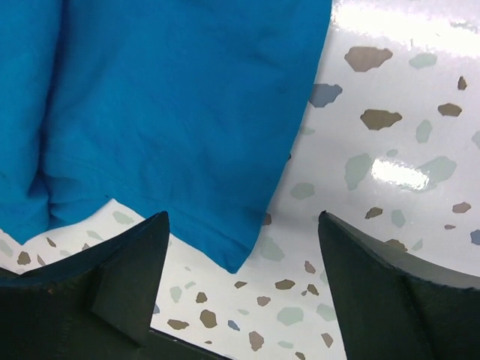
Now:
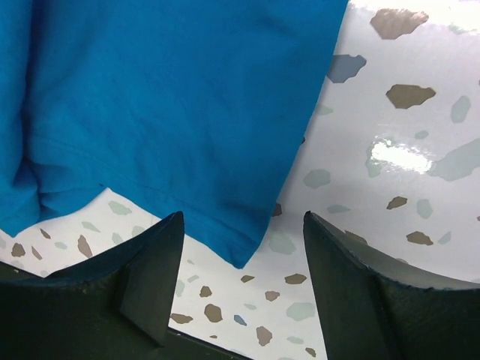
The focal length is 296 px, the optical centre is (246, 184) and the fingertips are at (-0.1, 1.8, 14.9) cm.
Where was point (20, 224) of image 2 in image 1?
[30, 232]
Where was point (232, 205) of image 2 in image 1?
[226, 214]
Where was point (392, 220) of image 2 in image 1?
[370, 228]
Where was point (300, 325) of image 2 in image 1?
[290, 329]
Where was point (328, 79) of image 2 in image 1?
[310, 104]
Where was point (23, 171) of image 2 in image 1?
[37, 182]
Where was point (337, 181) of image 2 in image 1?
[320, 193]
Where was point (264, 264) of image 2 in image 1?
[256, 270]
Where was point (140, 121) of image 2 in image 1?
[145, 138]
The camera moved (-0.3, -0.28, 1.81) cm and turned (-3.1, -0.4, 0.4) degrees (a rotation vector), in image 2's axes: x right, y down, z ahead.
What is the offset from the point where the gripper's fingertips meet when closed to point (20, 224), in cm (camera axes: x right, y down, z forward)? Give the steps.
Same point in image 1: (30, 232)
Lens distortion: small
Without the rotation = (30, 232) rotated by (3.1, 0.4, -0.4) degrees = (35, 217)
Shift in x = 35 - 20 = 15 px
Pixels from centre = 35 - 246 = -211 px
Depth = (focal length · move right - pixels from centre · move ahead) / shift = (296 · (-0.3) - (-211) · 1.81) / 15 = (-88.8 - (-381.91)) / 15 = 293.11 / 15 = 19.5 cm
Right of the camera ≈ -15.1 cm
Down from the camera ≈ 2.7 cm
From the fingertips = (right, down, depth) - fingertips = (-15.1, 2.7, 19.5) - (-0.1, 1.8, 14.9) = (-15.0, 0.9, 4.6) cm
Between the fingers? no
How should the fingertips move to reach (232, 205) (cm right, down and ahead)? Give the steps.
Same point in image 1: (226, 214)
Lens distortion: small
Without the rotation = (226, 214) rotated by (3.1, 0.4, -0.4) degrees = (228, 198)
Shift in y = 198 - 205 = -7 px, too small to triangulate
Depth by eye ≈ 17.1 cm
Right of the camera = (x - centre x) · depth / focal length = (232 - 246) · 17.1 / 296 = -0.8 cm
Down from the camera = (y - centre y) · depth / focal length = (205 - 184) · 17.1 / 296 = 1.2 cm
From the fingertips = (right, down, depth) - fingertips = (-0.8, 1.2, 17.1) - (-0.1, 1.8, 14.9) = (-0.7, -0.6, 2.2) cm
Between the fingers? no
